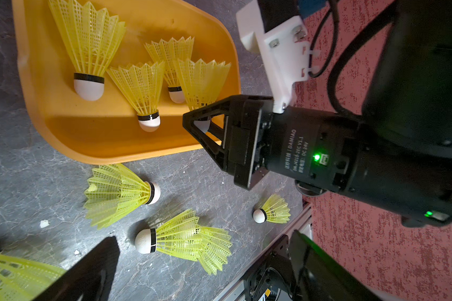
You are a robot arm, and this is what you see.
If you push the shuttlecock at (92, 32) sideways from its right side, as seen from the camera, does it move toward the gripper or away from the gripper?
A. toward the gripper B. away from the gripper
B.

If a curtain were drawn across the photo starting from the right edge, would the shuttlecock be hidden before the centre is?
A. yes B. no
B.

